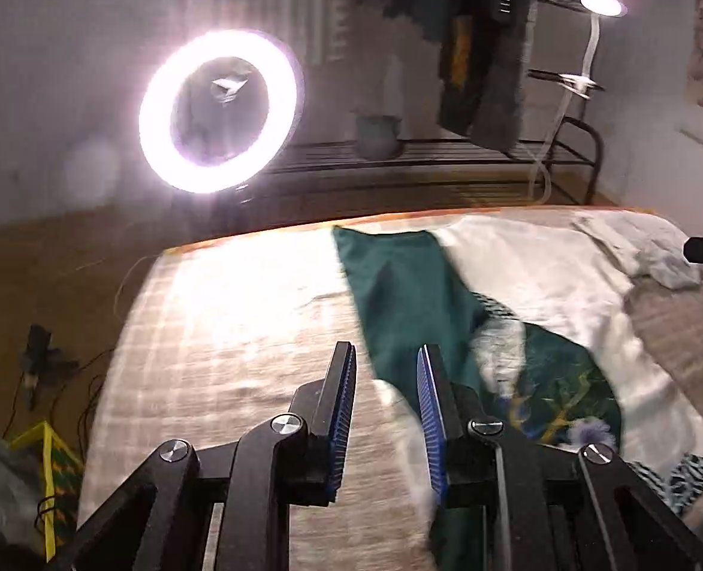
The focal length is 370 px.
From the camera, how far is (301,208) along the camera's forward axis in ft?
4.45

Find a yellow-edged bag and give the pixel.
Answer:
(12,488)

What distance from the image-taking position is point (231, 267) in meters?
0.58

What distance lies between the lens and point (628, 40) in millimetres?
1042

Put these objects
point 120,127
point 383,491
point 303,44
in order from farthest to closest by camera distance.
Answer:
point 120,127 > point 303,44 > point 383,491

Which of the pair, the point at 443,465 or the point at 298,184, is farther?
the point at 298,184

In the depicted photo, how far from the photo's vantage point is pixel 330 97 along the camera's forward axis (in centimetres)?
140.6

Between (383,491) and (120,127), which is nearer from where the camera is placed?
(383,491)

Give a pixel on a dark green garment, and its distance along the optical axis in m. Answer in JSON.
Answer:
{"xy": [407, 296], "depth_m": 0.496}

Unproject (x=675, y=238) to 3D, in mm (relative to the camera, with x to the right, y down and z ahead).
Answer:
(683, -88, 551)

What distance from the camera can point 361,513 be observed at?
284 millimetres

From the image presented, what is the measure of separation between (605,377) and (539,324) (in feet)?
0.38

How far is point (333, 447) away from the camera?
0.09 m

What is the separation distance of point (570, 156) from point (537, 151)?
21.0 cm

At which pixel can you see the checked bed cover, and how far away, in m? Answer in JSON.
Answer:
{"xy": [240, 338], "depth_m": 0.460}

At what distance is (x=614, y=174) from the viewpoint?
1.43 meters

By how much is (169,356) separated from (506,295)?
46.8cm

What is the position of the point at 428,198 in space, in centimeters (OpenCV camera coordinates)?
(30.4, -34.6, 141.6)

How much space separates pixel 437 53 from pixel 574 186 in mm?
929

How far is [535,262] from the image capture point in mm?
544
